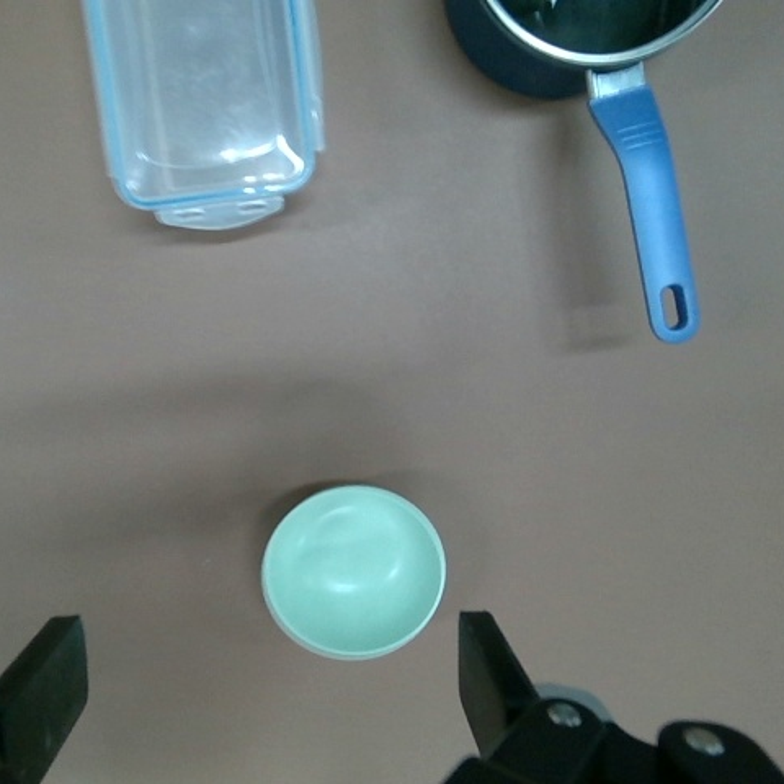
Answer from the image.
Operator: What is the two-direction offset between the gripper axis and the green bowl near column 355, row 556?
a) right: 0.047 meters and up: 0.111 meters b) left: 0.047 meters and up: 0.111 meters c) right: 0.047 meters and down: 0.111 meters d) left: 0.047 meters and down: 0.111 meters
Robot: c
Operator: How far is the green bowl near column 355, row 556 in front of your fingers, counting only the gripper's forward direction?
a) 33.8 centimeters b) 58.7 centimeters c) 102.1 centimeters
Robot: a
